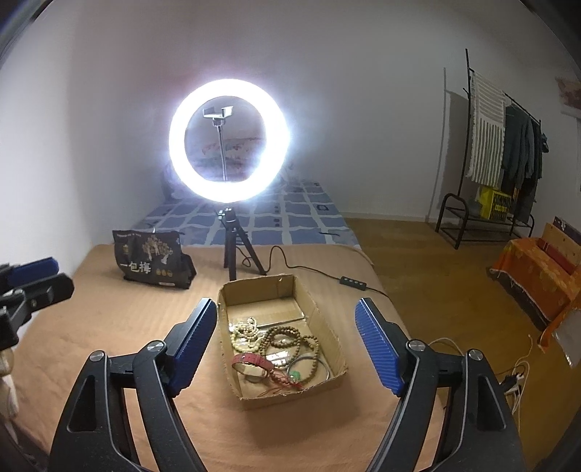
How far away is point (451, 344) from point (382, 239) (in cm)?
98.4

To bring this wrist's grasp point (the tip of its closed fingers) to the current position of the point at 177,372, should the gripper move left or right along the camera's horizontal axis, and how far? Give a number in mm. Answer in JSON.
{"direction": "left", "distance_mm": 41}

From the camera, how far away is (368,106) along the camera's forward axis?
4.658 feet

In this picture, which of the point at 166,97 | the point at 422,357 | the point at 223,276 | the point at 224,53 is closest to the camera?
the point at 422,357

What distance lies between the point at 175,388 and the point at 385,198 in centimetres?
199.2

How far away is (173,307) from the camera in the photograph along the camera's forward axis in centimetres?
45.8

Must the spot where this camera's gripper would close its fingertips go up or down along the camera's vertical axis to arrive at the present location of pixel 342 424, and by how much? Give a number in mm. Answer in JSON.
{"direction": "down", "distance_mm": 238}

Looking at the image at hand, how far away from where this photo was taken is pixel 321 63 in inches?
49.57

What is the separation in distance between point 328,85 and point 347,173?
728 mm

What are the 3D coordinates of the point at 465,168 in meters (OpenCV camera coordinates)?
(1.451, -0.591, 1.299)

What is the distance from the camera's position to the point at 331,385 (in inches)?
11.13

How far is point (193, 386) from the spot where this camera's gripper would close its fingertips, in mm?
303

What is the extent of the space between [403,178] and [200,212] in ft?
5.357

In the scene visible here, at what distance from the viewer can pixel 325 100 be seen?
1.406m

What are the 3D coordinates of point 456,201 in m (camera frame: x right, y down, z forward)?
(1.612, -0.375, 1.633)

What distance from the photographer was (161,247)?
19.20 inches

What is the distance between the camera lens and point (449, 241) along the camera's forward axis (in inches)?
59.92

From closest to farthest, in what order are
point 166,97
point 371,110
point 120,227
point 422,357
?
point 422,357, point 120,227, point 166,97, point 371,110

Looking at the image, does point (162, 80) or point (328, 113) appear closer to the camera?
point (162, 80)

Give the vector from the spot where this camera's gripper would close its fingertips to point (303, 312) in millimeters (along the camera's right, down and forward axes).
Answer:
(36, 113, 325)

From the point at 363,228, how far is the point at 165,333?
1606 millimetres

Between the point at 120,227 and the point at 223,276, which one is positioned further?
the point at 120,227

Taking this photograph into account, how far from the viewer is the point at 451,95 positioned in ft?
4.249

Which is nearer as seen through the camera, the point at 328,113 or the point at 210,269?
the point at 210,269

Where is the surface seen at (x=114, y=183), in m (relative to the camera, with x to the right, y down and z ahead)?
(-0.747, -0.252, 0.738)

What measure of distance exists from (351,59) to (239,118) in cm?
99.4

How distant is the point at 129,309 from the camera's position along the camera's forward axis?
1.403ft
